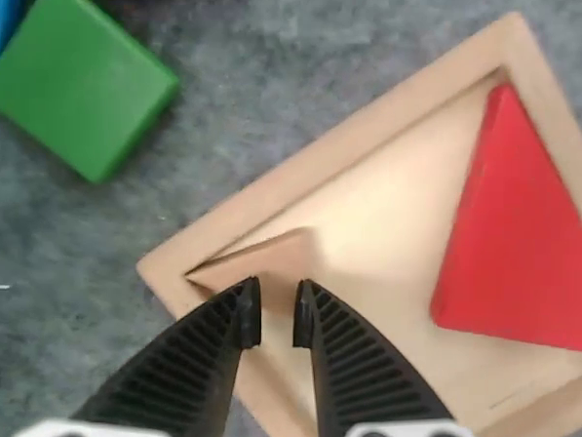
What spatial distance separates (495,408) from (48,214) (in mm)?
158

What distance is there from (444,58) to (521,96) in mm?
23

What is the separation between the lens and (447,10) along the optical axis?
4.86 inches

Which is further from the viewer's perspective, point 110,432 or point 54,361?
point 54,361

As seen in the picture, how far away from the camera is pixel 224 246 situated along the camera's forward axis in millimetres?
129

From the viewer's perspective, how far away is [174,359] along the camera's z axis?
95 mm

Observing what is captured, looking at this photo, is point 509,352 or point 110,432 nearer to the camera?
point 110,432

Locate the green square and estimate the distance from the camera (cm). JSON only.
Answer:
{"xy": [76, 82], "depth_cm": 11.5}

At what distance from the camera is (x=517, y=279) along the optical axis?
0.430 feet

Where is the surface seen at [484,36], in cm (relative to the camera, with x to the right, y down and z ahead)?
(5.1, -4.8, 11.7)

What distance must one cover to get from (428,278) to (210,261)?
0.07m

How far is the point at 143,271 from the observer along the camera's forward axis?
0.419 feet

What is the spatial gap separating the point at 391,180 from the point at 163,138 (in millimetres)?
69

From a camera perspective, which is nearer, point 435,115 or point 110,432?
point 110,432

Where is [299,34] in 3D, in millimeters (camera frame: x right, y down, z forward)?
(2, -52, 124)

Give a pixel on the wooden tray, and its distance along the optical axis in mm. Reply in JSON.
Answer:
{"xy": [364, 138], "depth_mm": 123}

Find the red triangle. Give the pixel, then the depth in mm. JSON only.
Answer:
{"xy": [520, 234], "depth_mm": 128}

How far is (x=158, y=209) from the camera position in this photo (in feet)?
0.44

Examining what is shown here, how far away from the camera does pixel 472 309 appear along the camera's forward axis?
13.3cm

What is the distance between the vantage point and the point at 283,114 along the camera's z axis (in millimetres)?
130

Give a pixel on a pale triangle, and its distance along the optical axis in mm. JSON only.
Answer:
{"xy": [267, 258], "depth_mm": 134}
